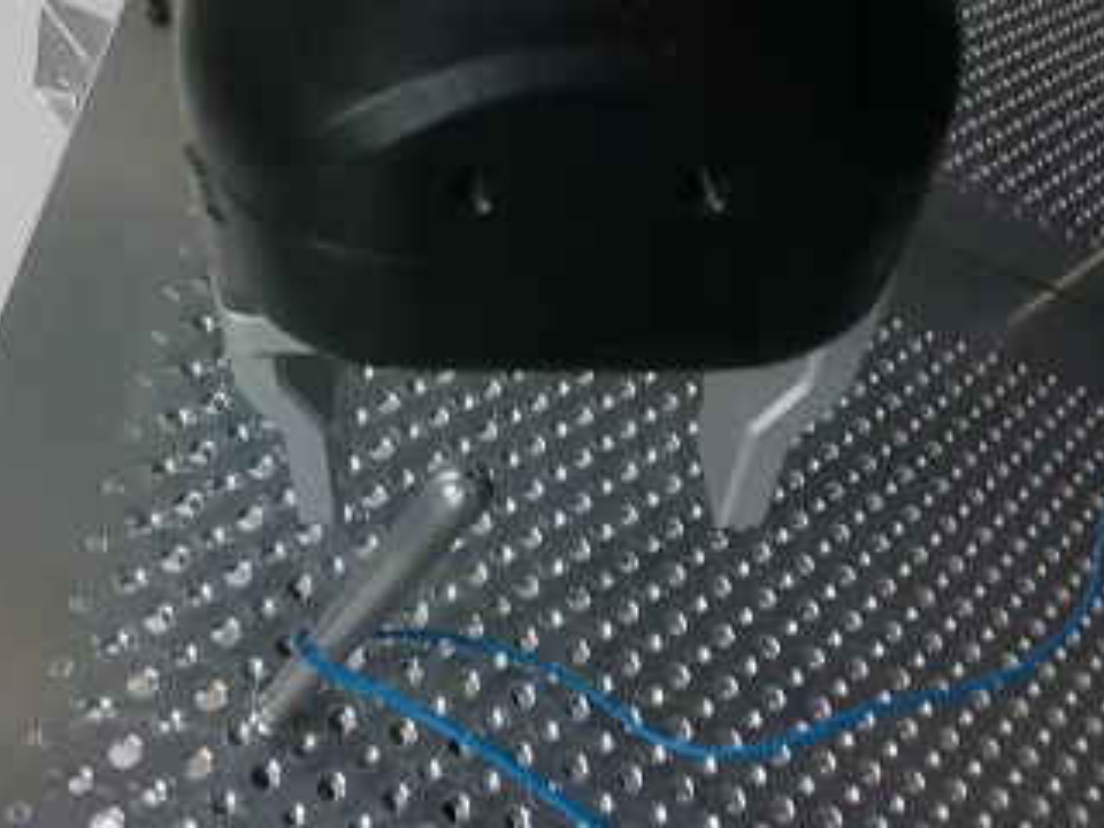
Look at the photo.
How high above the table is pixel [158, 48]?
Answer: 0.0 inches
